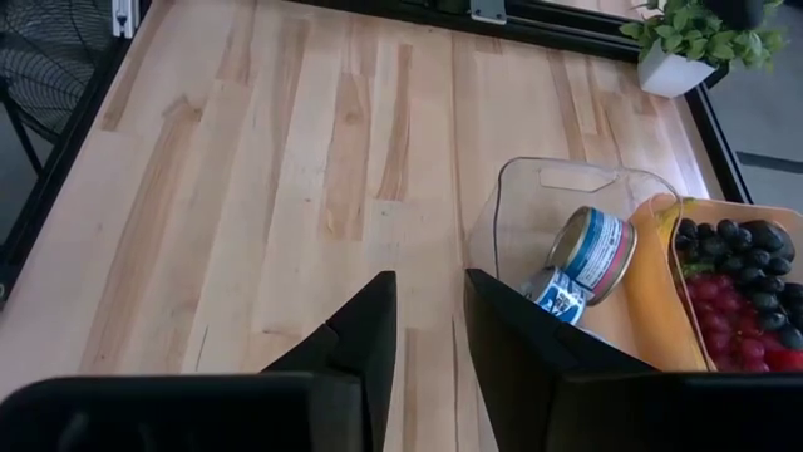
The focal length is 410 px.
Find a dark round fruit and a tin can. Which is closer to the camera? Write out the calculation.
Dark round fruit: pixel (779, 268), depth ≈ 37.3 cm
Tin can: pixel (595, 242), depth ≈ 33.9 cm
Comparison: 33.9 < 37.3
Closer: tin can
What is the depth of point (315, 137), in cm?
43.7
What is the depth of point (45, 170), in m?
0.367
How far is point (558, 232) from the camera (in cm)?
43.8
